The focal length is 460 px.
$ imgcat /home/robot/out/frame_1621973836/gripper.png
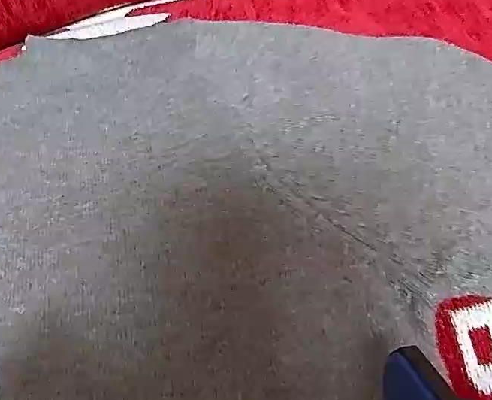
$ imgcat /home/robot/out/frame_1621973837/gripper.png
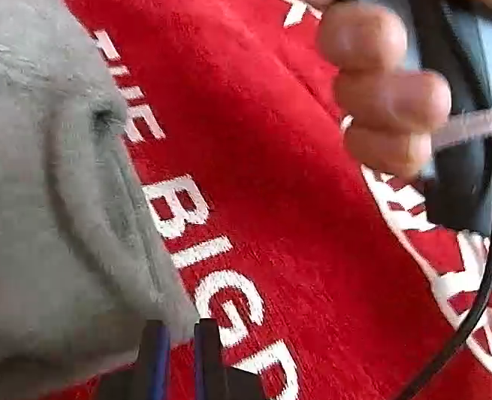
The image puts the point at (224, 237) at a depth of 0.230 meters.
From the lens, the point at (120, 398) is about 0.085 meters away.
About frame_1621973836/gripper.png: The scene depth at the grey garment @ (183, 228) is 0.165 meters.
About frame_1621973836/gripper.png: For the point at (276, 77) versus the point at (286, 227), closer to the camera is the point at (286, 227).
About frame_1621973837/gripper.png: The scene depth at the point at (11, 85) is 0.174 meters.
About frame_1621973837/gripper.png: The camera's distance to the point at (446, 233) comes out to 0.352 meters.
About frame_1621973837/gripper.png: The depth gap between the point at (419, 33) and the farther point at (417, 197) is 0.233 meters.
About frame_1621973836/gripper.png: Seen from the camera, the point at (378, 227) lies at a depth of 0.156 meters.
